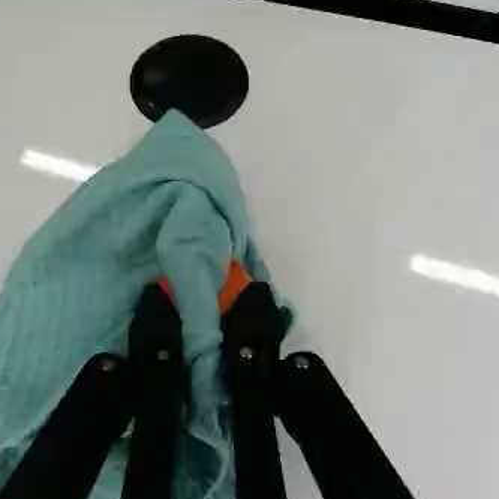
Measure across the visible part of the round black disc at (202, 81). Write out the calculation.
True span ≈ 8.8 cm
Edges: (133, 71), (247, 88)
Apparent span = √((247 − 133)² + (88 − 71)²) = 115 px
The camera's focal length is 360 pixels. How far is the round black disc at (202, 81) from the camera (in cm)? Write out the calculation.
Distance = focal length × true span / apparent span = 360 × 8.8 / 115 = 27.5 cm
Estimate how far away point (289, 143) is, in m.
0.251
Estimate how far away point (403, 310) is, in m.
0.210
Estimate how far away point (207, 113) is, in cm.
26.0
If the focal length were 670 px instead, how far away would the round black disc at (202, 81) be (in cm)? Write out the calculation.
Distance = focal length × true span / apparent span = 670 × 8.8 / 115 = 51.3 cm
